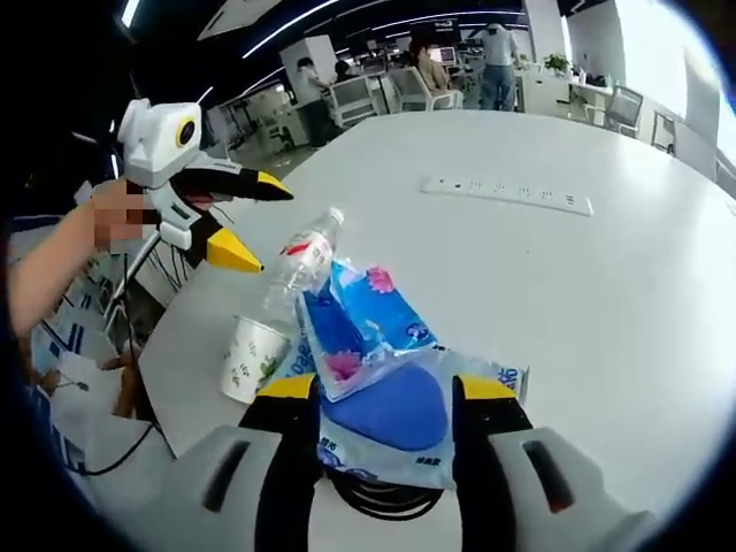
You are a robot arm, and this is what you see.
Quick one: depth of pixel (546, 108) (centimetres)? Around 174.6 centimeters.
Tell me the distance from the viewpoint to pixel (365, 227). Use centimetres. I'd say 36.5 centimeters.
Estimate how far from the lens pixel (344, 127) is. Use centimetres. Depth: 241.9 centimeters.
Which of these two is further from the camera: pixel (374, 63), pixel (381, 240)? Pixel (374, 63).
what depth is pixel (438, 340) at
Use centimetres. Around 21.7 centimeters.
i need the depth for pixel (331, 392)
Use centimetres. Approximately 17.2 centimeters.
